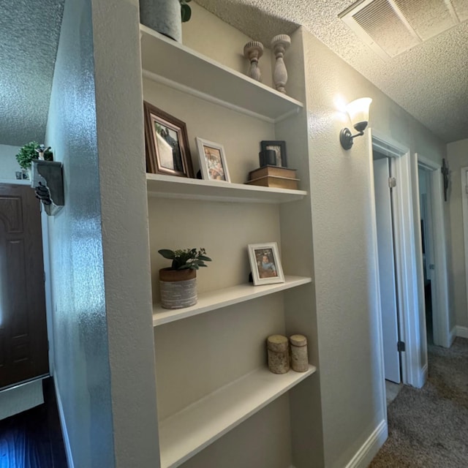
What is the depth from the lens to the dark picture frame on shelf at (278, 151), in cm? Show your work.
Edges: (260, 148), (286, 148)
Real span across the view ≈ 14.0 cm
Apparent span = 286 - 260 = 26 px
Focal length ≈ 250 px
Depth = focal length · real span / apparent span = 250 · 14.0 / 26 = 134.6 cm
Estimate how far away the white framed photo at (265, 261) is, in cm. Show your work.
Edges: (262, 243), (269, 284)
Real span across the view ≈ 20.8 cm
Apparent span = √((269 - 262)² + (284 - 243)²) = 42 px
Depth = focal length · real span / apparent span = 250 · 20.8 / 42 = 123.8 cm
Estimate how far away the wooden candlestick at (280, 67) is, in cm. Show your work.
Edges: (282, 34), (277, 90)
Real span across the view ≈ 29.1 cm
Apparent span = √((282 - 277)² + (90 - 34)²) = 56 px
Depth = focal length · real span / apparent span = 250 · 29.1 / 56 = 129.9 cm
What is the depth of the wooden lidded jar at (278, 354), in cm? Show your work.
Edges: (276, 334), (279, 374)
Real span across the view ≈ 20.4 cm
Apparent span = √((279 - 276)² + (374 - 334)²) = 40 px
Depth = focal length · real span / apparent span = 250 · 20.4 / 40 = 127.5 cm
